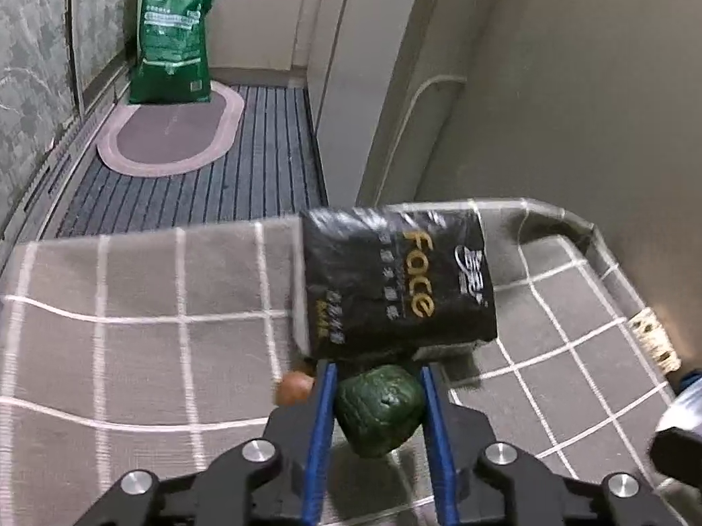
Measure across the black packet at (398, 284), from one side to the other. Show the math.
Actual span ≈ 5.3 cm
Edges: (395, 212), (402, 358)
Span in the image = √((402 − 395)² + (358 − 212)²) = 146 px
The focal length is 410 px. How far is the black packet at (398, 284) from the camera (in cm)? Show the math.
Depth = focal length × actual span / span in the image = 410 × 5.3 / 146 = 14.9 cm
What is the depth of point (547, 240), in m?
0.21
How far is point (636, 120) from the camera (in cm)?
21.2
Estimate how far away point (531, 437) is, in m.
0.15
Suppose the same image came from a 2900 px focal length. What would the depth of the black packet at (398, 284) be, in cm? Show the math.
Depth = focal length × actual span / span in the image = 2900 × 5.3 / 146 = 105.3 cm
